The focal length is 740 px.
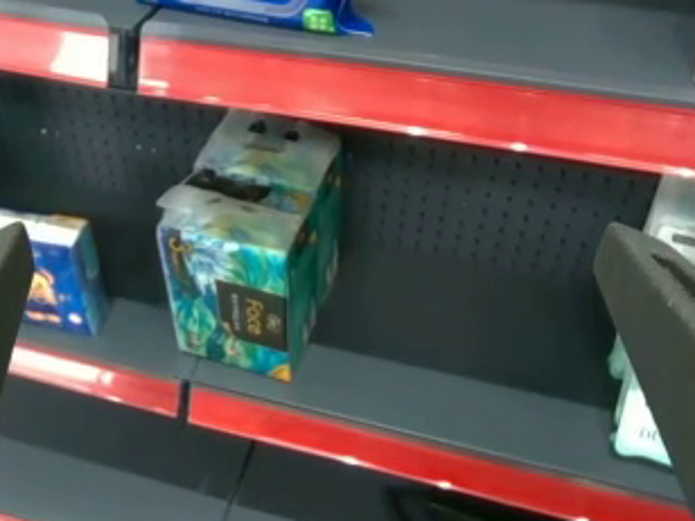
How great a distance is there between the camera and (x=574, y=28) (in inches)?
20.95

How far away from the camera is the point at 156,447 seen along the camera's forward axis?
1.032 meters

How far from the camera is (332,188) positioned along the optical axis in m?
0.768

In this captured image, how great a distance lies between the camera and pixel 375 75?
1.580 ft

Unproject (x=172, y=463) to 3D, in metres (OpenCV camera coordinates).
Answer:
(-0.247, 0.286, 1.018)

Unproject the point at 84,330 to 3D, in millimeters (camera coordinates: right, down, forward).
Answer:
(-279, 74, 759)

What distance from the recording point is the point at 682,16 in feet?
1.834

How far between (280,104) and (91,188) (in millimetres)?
539

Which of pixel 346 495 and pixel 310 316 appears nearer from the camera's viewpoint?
pixel 310 316

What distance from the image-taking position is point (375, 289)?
862 millimetres

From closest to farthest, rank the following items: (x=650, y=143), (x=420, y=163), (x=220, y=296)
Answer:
(x=650, y=143)
(x=220, y=296)
(x=420, y=163)

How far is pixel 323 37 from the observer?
50.4 centimetres

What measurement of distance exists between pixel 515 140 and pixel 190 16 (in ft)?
0.787

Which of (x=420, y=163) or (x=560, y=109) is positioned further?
(x=420, y=163)

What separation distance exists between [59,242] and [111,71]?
24.4 cm

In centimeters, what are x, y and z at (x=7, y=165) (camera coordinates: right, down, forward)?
(-45.9, -12.9, 95.7)

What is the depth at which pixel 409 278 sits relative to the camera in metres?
0.881

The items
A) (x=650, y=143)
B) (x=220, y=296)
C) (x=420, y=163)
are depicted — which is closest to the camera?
(x=650, y=143)

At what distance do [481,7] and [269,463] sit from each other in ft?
2.328

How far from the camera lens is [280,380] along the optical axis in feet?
2.469

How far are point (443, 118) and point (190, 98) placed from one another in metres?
0.170

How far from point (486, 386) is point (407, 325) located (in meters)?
0.108

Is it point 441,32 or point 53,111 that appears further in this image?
point 53,111
